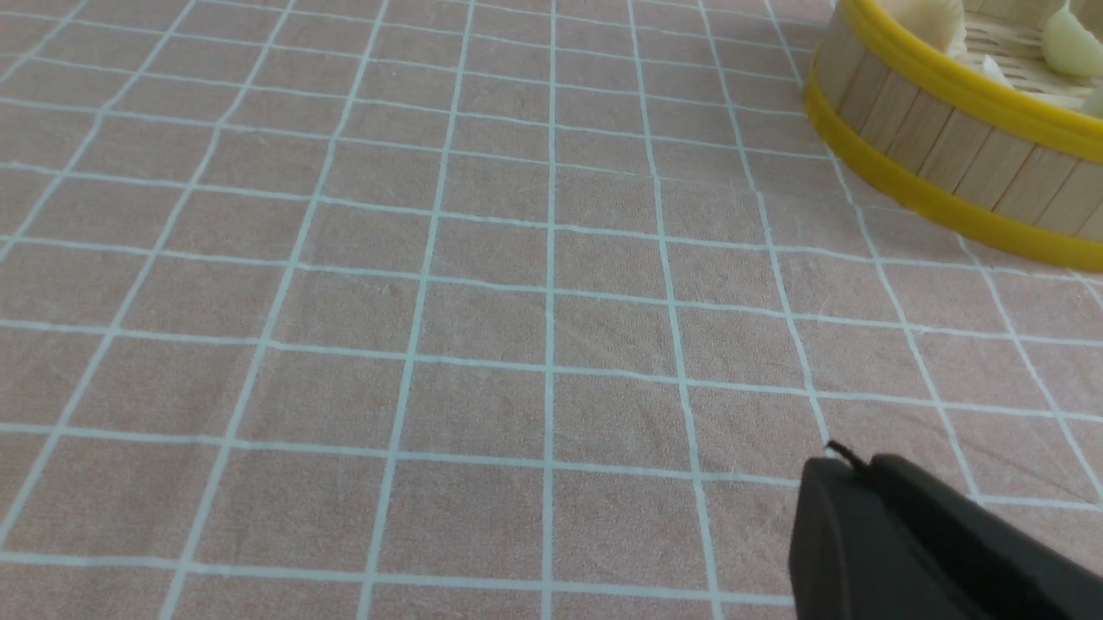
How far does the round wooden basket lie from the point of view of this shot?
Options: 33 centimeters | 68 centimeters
33 centimeters
